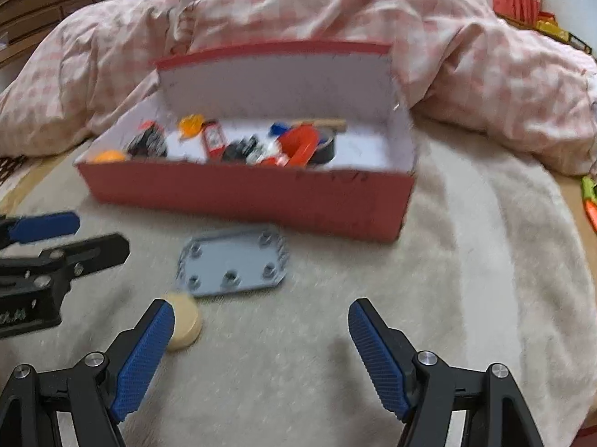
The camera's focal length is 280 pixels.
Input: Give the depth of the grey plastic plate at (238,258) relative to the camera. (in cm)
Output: That's 16.6 centimetres.
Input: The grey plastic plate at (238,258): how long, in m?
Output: Roughly 0.067 metres at its longest.
